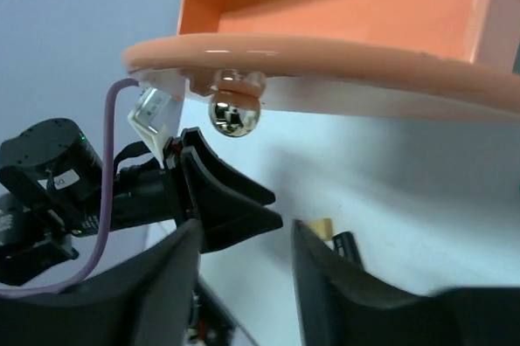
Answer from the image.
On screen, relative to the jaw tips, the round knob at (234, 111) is higher.
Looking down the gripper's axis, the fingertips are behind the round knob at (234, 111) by 3.6 cm.
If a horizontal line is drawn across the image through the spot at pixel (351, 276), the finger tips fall above it.
